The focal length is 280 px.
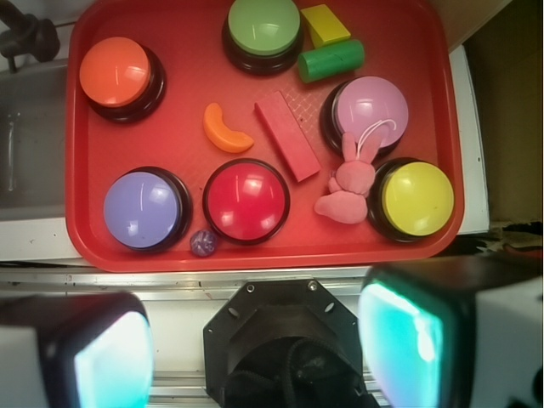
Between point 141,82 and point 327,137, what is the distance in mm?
189

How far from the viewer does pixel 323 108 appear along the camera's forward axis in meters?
0.282

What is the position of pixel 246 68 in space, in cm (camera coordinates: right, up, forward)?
(-1.2, 14.5, 28.6)

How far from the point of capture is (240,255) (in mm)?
279

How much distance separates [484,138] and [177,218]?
0.345m

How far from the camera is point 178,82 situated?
29.3 cm

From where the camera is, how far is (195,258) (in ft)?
0.905

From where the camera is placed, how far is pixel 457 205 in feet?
0.917

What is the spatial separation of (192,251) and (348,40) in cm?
26.3

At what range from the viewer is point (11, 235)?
288 mm

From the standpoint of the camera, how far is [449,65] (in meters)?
0.287

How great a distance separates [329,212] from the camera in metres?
0.270

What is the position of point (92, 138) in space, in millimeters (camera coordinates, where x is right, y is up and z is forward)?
(-177, 75, 291)

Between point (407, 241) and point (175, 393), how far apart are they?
0.281 meters

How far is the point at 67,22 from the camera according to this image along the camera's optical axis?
0.300 metres

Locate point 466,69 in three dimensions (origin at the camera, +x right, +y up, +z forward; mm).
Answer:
(241, 161, 301)

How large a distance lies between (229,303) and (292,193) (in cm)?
12.4

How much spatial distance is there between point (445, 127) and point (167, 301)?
34.4 cm
